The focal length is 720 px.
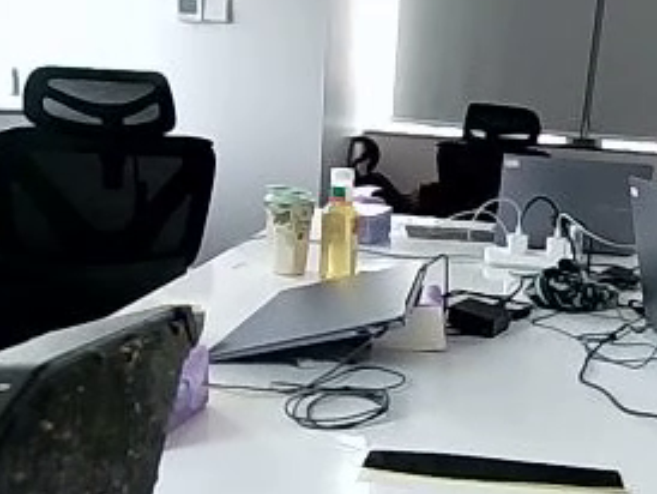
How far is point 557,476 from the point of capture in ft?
1.940

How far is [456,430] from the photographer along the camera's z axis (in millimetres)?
678

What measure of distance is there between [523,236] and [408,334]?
1.991ft

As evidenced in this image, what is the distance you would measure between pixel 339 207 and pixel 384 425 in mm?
578

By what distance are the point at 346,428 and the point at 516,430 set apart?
0.541 ft

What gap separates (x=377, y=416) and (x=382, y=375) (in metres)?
0.109

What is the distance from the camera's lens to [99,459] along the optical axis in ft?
0.253

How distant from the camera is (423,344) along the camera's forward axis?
2.951ft

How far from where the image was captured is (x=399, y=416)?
0.707 meters

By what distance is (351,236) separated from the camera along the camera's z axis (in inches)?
47.69

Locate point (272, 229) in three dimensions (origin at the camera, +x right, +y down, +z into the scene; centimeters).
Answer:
(-9.3, -3.0, 126.7)

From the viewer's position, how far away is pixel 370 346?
2.972 feet

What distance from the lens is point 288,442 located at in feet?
2.110

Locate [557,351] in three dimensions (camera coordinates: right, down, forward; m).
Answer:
(0.302, 0.138, 0.923)

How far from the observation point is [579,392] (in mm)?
780

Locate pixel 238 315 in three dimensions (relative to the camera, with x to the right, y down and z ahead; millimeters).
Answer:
(-122, 96, 1028)
